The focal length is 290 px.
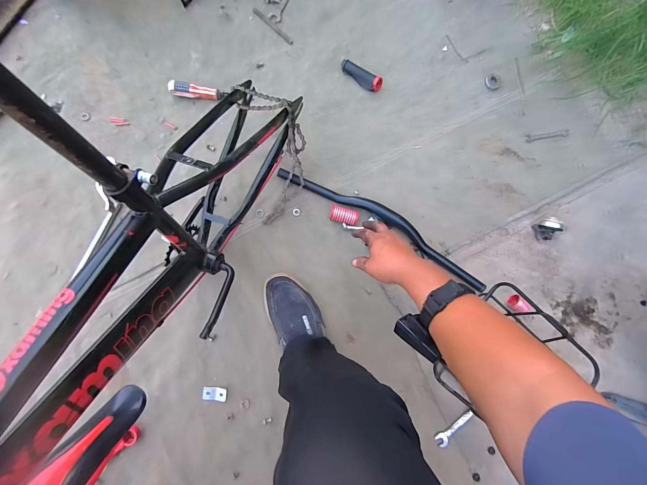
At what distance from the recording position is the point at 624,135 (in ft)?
2.51

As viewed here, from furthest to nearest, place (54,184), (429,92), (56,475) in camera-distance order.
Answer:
1. (429,92)
2. (54,184)
3. (56,475)

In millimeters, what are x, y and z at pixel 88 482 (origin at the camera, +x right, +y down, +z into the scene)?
(-317, 325, 388)

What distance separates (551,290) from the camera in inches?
26.52

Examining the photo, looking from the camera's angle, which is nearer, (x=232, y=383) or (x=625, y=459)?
(x=625, y=459)

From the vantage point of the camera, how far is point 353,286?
25.85 inches

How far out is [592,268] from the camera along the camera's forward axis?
0.68 metres

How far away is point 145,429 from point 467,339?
660mm

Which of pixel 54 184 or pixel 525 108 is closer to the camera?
pixel 54 184

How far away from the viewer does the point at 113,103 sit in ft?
2.21

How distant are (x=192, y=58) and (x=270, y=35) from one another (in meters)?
0.20

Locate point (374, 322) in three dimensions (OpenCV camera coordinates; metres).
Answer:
(0.117, 0.185, 0.662)

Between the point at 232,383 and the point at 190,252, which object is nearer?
the point at 190,252

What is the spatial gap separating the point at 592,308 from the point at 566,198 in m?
0.26

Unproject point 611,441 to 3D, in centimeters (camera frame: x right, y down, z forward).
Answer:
(18.1, 12.6, 18.1)

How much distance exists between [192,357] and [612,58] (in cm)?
123.7

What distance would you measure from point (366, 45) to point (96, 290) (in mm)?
785

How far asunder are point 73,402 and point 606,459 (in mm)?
514

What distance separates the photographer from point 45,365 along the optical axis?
29.7 cm

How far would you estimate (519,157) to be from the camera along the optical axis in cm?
73.2

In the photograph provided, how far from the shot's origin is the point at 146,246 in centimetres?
62.7

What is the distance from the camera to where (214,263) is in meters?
0.55

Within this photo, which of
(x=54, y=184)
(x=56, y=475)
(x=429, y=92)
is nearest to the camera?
(x=56, y=475)
